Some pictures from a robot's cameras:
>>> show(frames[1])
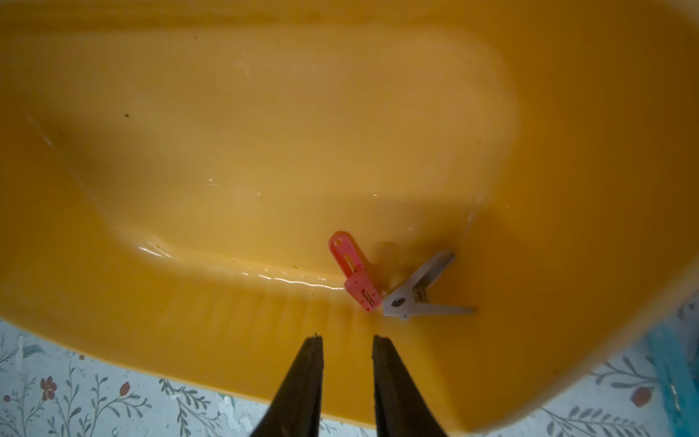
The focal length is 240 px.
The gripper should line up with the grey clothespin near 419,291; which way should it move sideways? right
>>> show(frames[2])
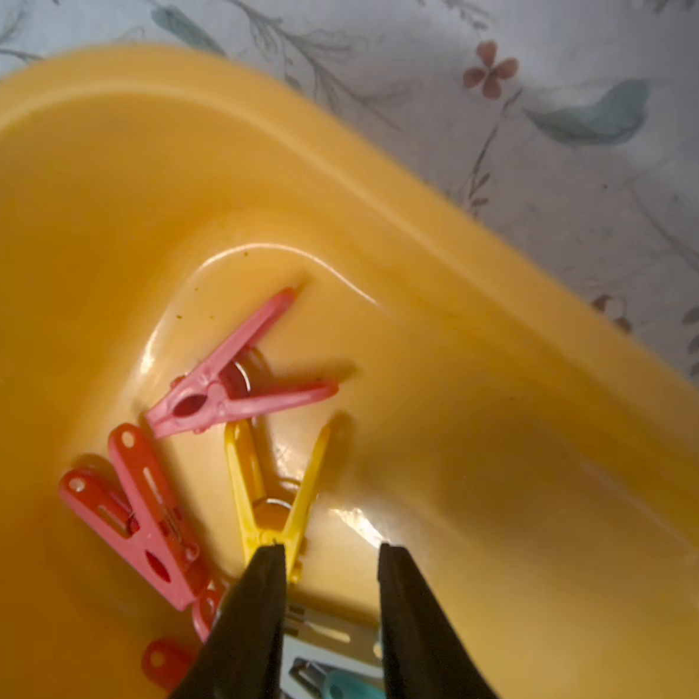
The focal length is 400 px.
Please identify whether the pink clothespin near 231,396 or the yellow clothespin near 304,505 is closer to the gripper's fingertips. the yellow clothespin
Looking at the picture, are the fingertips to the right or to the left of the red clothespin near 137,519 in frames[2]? right
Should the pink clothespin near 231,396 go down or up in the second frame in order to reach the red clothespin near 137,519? down
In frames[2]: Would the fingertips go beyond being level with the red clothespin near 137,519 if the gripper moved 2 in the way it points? yes
